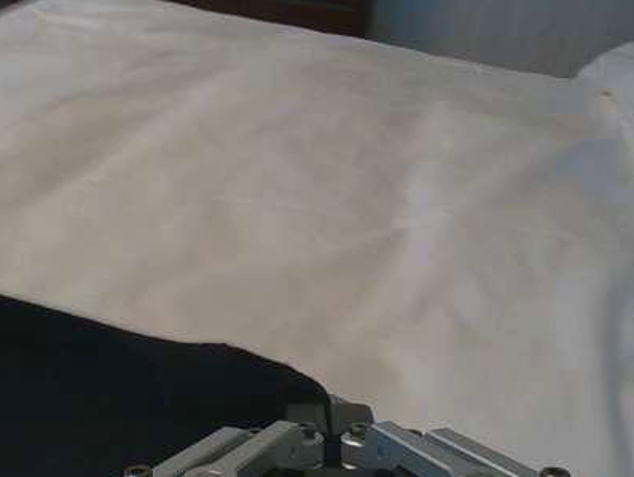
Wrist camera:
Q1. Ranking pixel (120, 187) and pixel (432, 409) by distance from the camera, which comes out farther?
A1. pixel (120, 187)

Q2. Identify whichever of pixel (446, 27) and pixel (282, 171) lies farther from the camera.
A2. pixel (446, 27)

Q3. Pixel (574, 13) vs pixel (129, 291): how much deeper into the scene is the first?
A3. 97.8 inches

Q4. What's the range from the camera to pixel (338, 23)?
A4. 102.1 inches

